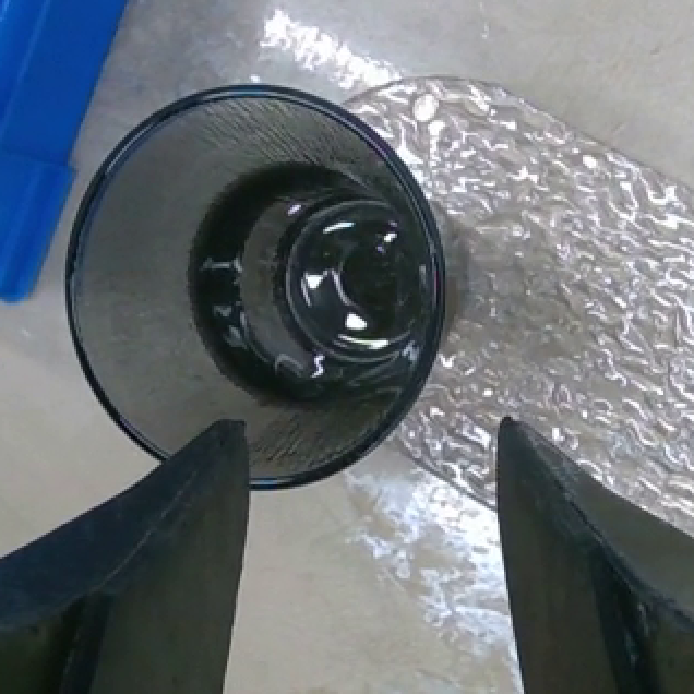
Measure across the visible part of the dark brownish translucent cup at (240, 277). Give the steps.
Actual span ~ 8.1 cm
Opposite edges: (75, 224), (439, 342)
Span in pixels = sqrt((439 - 75)**2 + (342 - 224)**2) = 383 px
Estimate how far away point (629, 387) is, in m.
0.267
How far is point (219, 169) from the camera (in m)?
0.205
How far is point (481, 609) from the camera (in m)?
0.286
